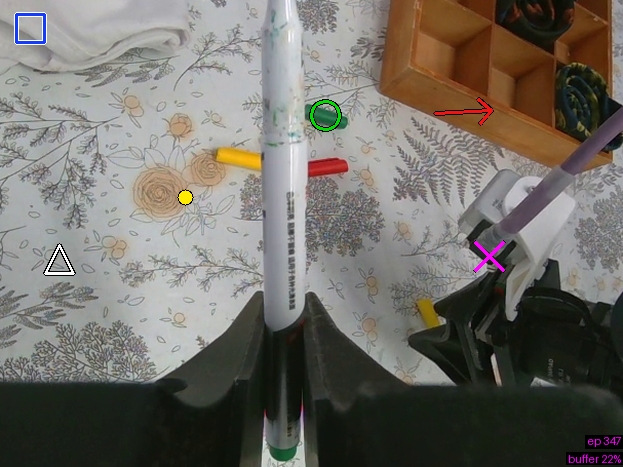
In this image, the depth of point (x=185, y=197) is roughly 32.9 cm.
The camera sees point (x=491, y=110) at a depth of 42.3 cm.
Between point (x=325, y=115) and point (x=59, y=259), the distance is 23.7 cm.
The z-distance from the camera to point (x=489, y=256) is 25.5 cm.
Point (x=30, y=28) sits 26.9 cm from the camera.
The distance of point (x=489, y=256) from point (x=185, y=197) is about 21.3 cm.
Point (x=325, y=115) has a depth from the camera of 38.3 cm.
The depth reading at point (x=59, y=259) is 28.6 cm.
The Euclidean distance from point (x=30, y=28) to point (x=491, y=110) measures 37.8 cm.
